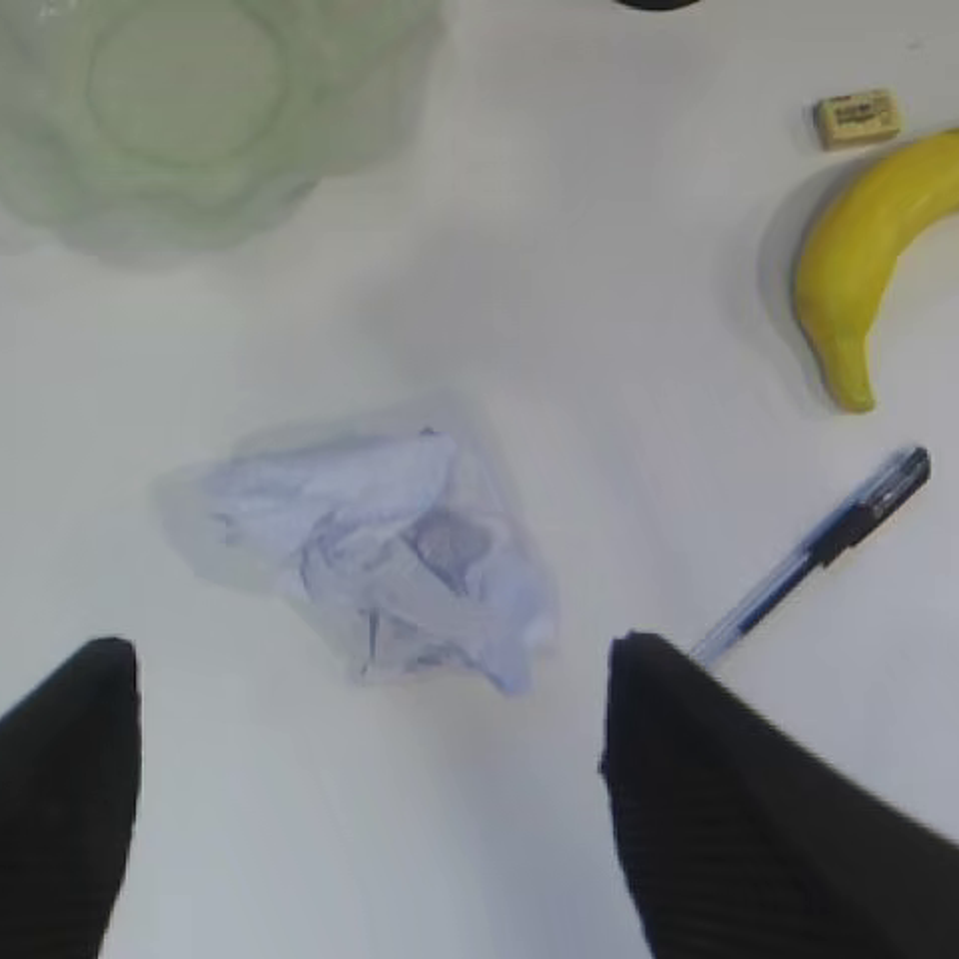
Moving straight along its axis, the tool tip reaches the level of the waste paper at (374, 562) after 19.9 cm.
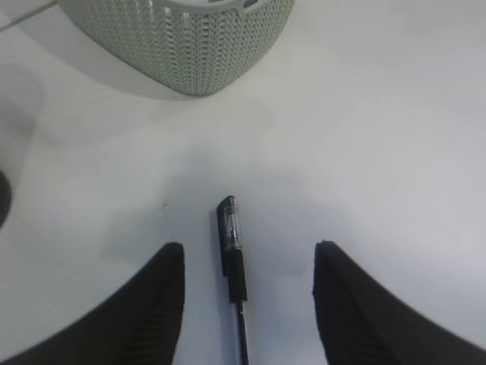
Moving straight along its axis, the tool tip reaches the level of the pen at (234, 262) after 9.2 cm.
